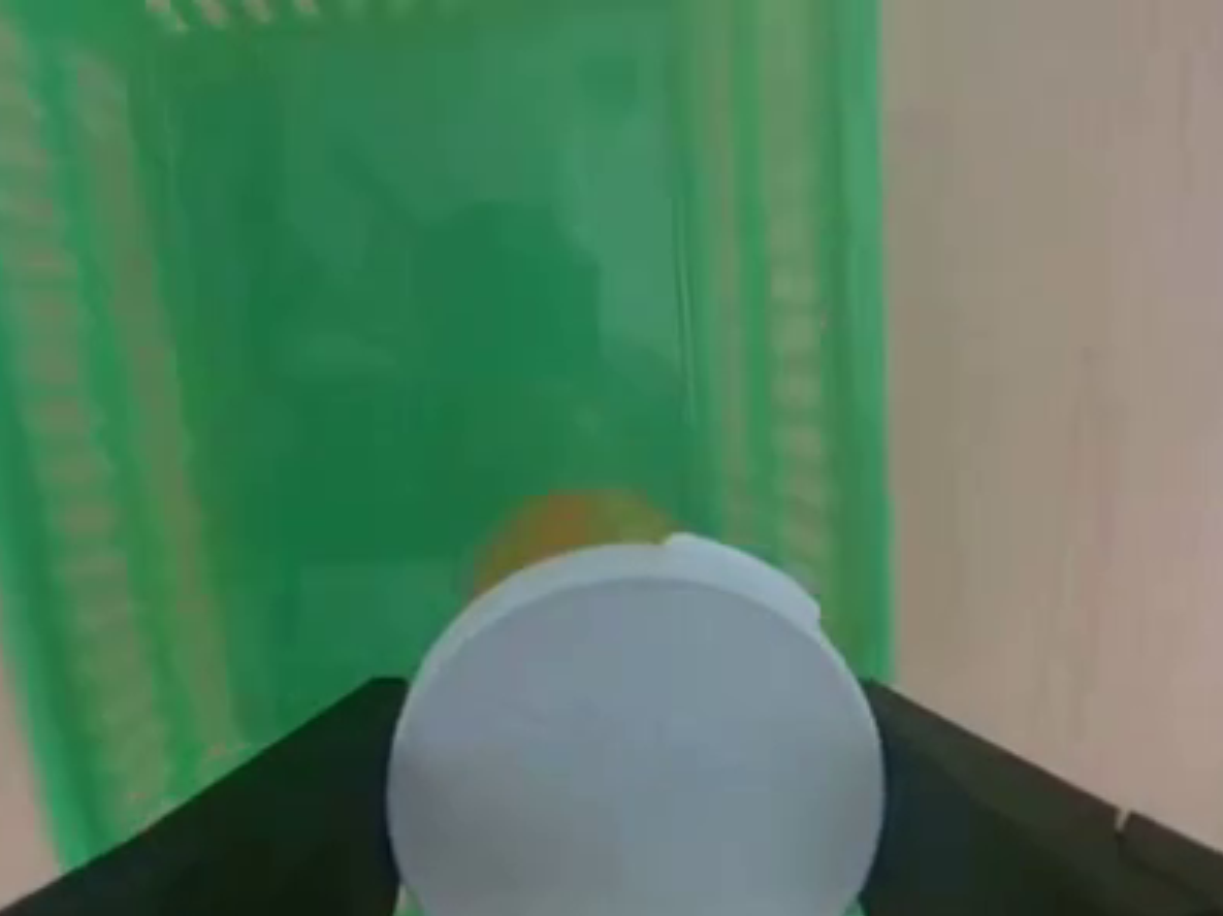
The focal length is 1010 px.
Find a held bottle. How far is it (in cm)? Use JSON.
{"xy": [636, 824], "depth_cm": 8.9}
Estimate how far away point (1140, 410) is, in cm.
17.7
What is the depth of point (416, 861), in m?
0.089
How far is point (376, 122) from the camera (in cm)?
16.4
